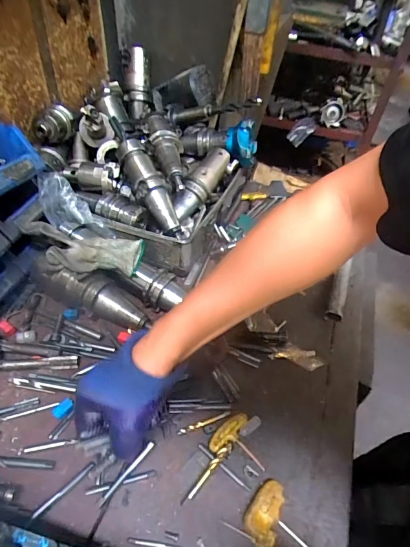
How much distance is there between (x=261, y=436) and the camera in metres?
0.438

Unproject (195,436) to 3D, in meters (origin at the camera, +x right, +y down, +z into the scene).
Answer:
(-0.011, 0.190, 0.424)

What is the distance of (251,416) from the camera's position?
0.449m

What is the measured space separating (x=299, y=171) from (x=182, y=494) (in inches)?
62.75

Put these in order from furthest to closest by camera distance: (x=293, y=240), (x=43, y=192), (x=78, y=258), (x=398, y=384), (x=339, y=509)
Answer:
1. (x=398, y=384)
2. (x=43, y=192)
3. (x=78, y=258)
4. (x=339, y=509)
5. (x=293, y=240)

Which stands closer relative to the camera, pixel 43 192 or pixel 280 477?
pixel 280 477

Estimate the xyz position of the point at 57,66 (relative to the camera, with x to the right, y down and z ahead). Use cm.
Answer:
(-26.9, -37.6, 66.1)

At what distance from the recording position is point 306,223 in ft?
1.113

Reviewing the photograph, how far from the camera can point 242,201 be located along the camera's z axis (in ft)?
2.436

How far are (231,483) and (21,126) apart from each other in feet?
2.079

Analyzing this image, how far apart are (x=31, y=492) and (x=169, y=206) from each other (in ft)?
1.310

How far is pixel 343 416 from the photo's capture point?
0.453m

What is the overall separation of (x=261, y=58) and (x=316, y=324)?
47.4cm

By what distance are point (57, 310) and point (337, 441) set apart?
16.41 inches

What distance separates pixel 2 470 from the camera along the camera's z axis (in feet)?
1.246

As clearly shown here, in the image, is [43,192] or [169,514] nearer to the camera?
[169,514]

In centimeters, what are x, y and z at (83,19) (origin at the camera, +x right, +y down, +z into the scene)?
(-22.8, -47.8, 68.2)

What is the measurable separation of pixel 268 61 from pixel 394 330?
1237mm

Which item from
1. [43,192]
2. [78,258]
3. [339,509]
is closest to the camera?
[339,509]

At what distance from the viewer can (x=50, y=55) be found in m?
0.638

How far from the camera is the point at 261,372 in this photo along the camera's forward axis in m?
0.491

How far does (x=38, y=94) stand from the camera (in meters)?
0.632

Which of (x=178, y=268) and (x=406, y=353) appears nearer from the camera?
(x=178, y=268)
